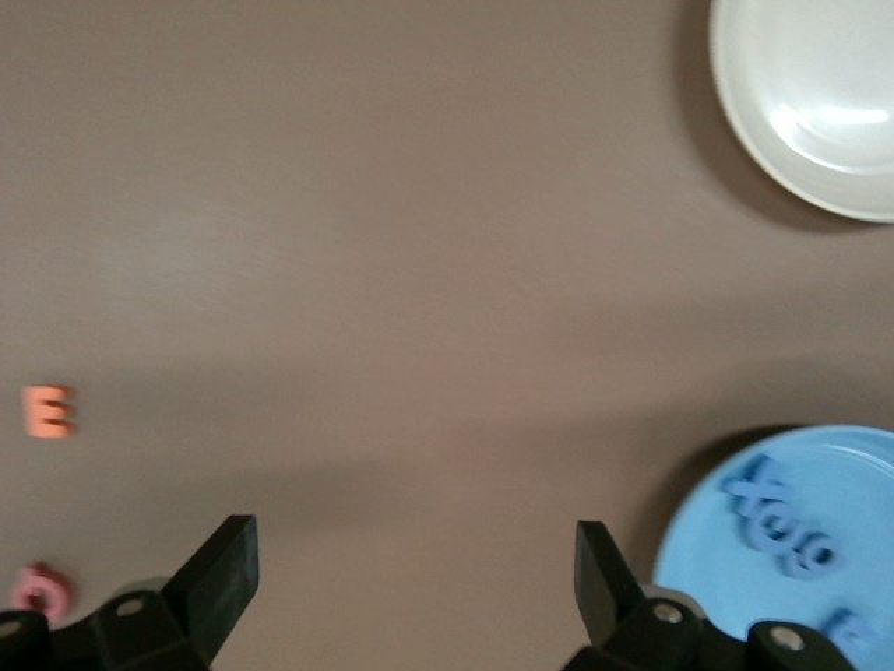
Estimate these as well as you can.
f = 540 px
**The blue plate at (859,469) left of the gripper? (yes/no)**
no

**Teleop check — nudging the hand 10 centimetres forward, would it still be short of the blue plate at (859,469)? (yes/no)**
yes

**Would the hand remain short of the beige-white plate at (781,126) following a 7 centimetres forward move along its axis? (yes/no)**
yes

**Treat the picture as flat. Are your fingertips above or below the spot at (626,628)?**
above

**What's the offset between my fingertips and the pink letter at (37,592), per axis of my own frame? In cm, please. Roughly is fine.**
26 centimetres to the left, 11 centimetres down, 17 centimetres forward

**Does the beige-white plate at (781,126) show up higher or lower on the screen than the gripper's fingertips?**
higher

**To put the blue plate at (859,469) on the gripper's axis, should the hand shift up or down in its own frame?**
down

